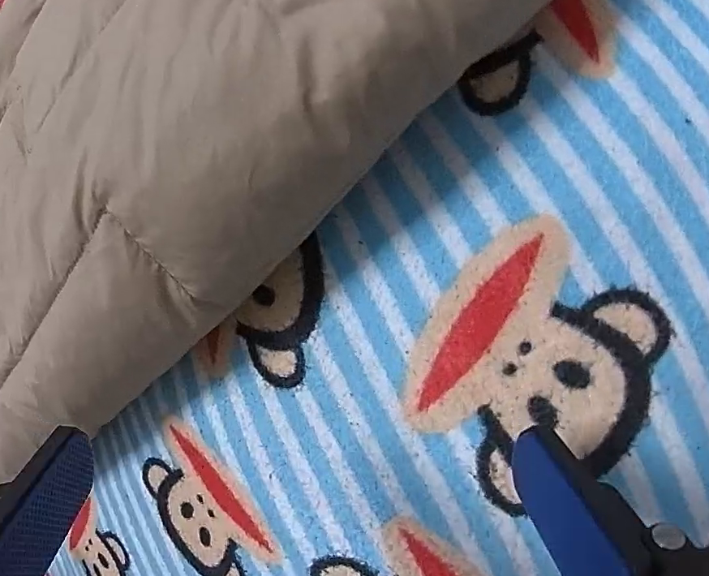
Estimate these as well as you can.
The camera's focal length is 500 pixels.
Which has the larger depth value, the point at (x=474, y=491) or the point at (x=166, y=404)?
The point at (x=166, y=404).

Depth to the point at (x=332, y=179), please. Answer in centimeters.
14 centimetres.

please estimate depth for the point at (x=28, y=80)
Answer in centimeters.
18 centimetres.

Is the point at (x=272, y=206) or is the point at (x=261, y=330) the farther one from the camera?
The point at (x=261, y=330).

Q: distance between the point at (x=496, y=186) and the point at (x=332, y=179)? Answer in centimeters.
5 centimetres.

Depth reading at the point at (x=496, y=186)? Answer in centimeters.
15 centimetres.

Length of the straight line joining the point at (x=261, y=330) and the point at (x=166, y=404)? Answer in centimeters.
7 centimetres.

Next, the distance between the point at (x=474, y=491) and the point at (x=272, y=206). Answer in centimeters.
11 centimetres.

